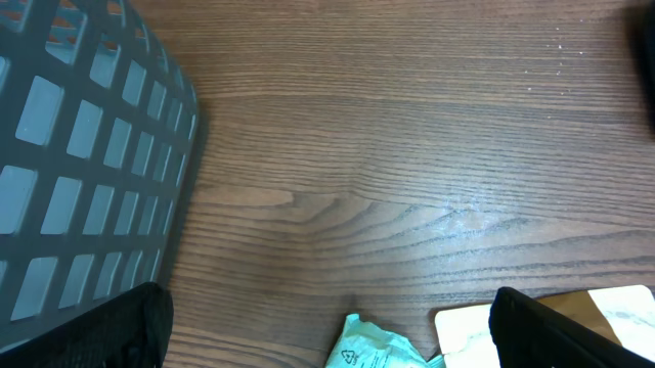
which of the surface at (206,220) and the surface at (521,280) does the camera see from farther away -> That would be the surface at (206,220).
Would you say the surface at (495,31) is behind the surface at (97,235), depth-wise, from the camera's view? Reply YES or NO. -> YES
Say how far the surface at (206,220) is from the surface at (355,28). -> Around 21.8 cm, point to point.
Depth reading at the surface at (407,63)? -> About 29.1 cm from the camera.
What distance separates the surface at (551,73) from the camera? -> The depth is 27.3 cm.
Any idea how far the surface at (521,280) is from the surface at (495,31)? -> That's roughly 20.9 cm.
What distance is there between the surface at (97,235) and the surface at (407,63)? -> 26.0 cm or so.
